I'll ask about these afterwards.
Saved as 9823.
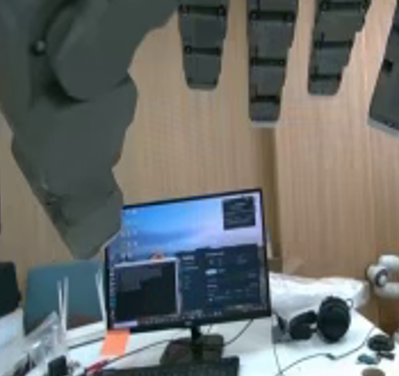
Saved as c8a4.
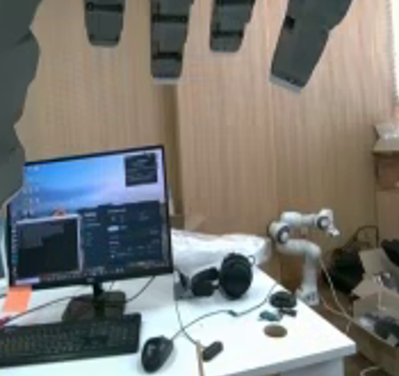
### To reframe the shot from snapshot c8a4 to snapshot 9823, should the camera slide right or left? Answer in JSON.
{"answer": "left"}

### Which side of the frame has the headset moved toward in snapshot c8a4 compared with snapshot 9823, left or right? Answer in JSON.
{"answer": "left"}

